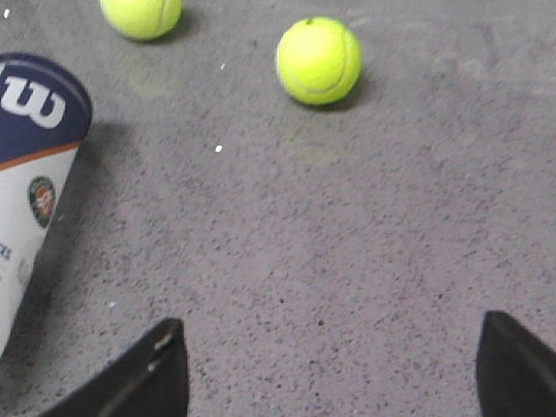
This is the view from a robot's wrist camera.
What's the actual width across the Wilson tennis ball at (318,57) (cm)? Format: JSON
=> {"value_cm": 6.5}
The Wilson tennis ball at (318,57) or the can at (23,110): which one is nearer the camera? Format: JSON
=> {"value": "can"}
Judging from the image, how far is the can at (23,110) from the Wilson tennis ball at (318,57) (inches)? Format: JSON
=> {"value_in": 7.9}
